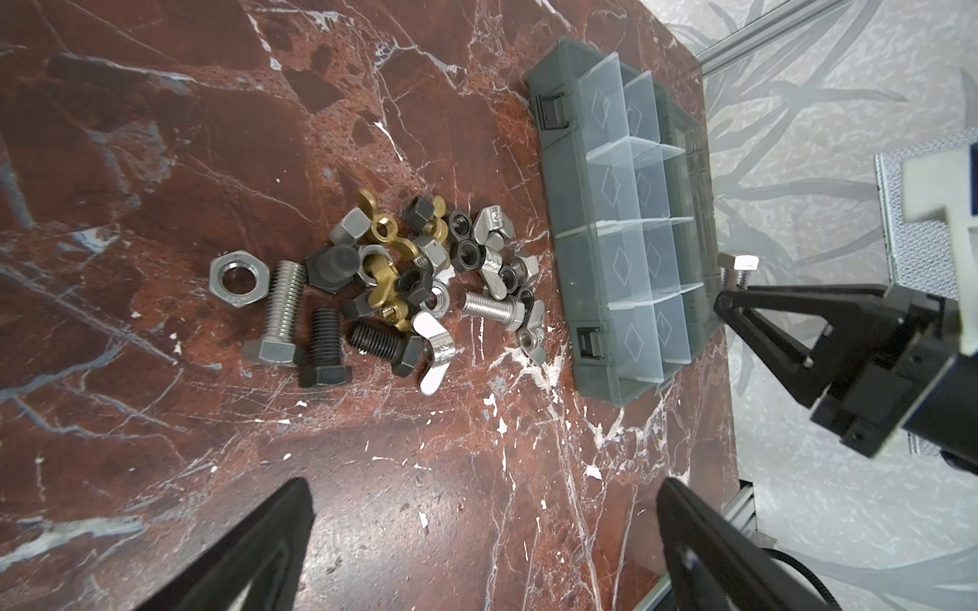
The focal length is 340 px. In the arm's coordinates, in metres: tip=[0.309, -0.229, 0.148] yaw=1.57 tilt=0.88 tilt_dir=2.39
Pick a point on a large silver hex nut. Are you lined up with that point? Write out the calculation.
Large silver hex nut: pixel (236, 259)
Where the gripper would land, going straight down: (337, 423)
Offset right in the image: about -0.055 m
Offset up in the image: about 0.080 m
Image right, in the arm's axes = (cos(yaw), sin(yaw)) = (cos(1.57), sin(1.57)) = (0.001, 1.000)
Image up, in the arm's axes = (-sin(yaw), cos(yaw)) = (-1.000, 0.001)
Move = offset right * image right + offset up * image up = -0.055 * (0.001, 1.000) + 0.080 * (-1.000, 0.001) = (-0.080, -0.055) m
Goal = tip + move = (0.309, -0.229) + (-0.080, -0.055) = (0.229, -0.284) m
Distance to move = sqrt((-0.080)^2 + (-0.055)^2) = 0.097 m
Lined up (within 0.02 m)? 0.097 >= 0.02, so no
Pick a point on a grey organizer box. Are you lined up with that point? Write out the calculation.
Grey organizer box: pixel (626, 291)
Where the gripper would land, going straight down: (337, 423)
Offset right in the image: about 0.260 m
Offset up in the image: about 0.094 m
Image right, in the arm's axes = (cos(yaw), sin(yaw)) = (cos(1.57), sin(1.57)) = (0.001, 1.000)
Image up, in the arm's axes = (-sin(yaw), cos(yaw)) = (-1.000, 0.001)
Move = offset right * image right + offset up * image up = 0.260 * (0.001, 1.000) + 0.094 * (-1.000, 0.001) = (-0.094, 0.260) m
Goal = tip + move = (0.309, -0.229) + (-0.094, 0.260) = (0.215, 0.031) m
Distance to move = sqrt((-0.094)^2 + 0.260^2) = 0.276 m
Lined up (within 0.02 m)? 0.276 >= 0.02, so no
